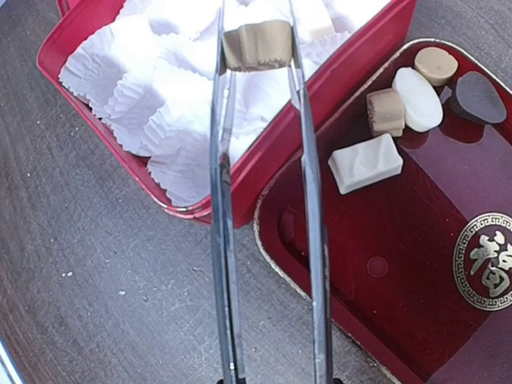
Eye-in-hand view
Check whether the width of the cream-white cube located at (x=371, y=161) is under 4 centimeters. (Y/N)
Y
Report the point-to-point distance between the dark red tray located at (x=488, y=370) and the gold emblem located at (x=491, y=253).
around 6.9 centimeters
what is distance of the red box located at (x=373, y=44) to the camera
around 13.4 centimeters
What's the depth of the cream-white cube located at (x=371, y=161) in this frame?
around 15.3 centimeters
